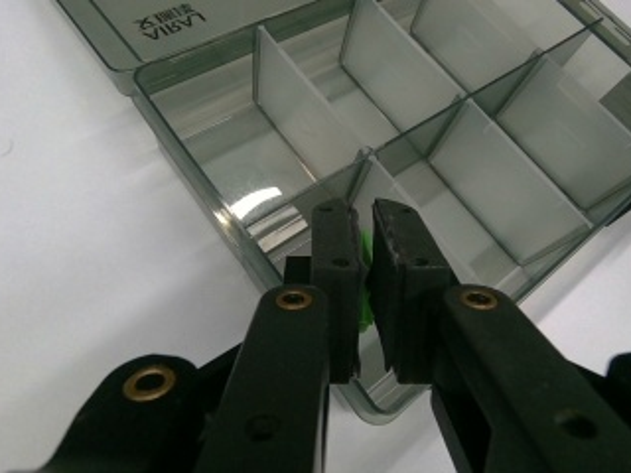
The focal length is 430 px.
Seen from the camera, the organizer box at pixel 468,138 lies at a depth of 6.4 inches.
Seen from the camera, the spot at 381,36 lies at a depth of 6.8 inches.
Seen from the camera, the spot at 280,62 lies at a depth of 6.0 inches.
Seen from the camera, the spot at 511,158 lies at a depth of 6.0 inches.
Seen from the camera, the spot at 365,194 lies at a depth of 5.9 inches.
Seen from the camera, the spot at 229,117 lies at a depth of 7.3 inches.
